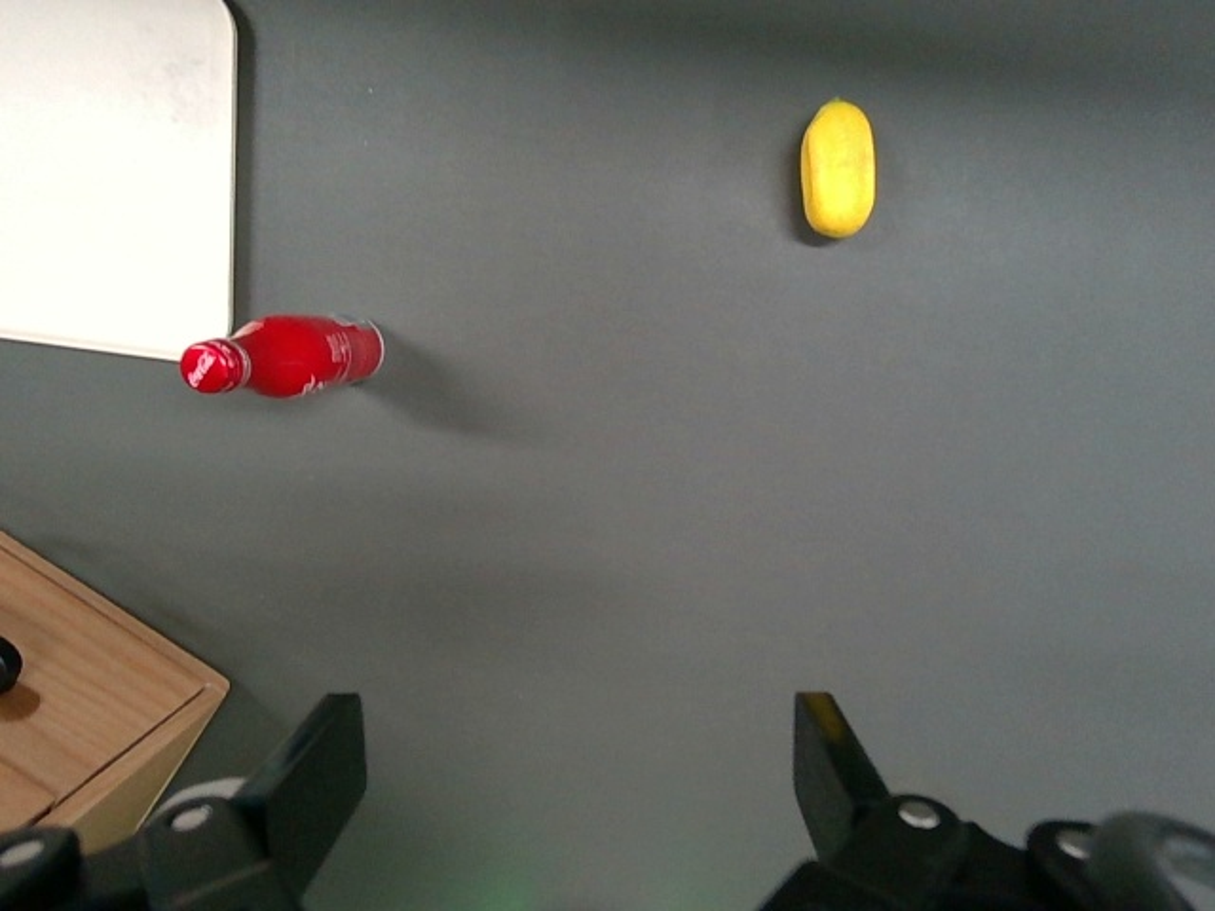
Find a yellow lemon. Give the pixel, then the depth in cm. Answer unknown if you can't see it.
=> column 838, row 169, 46.7 cm
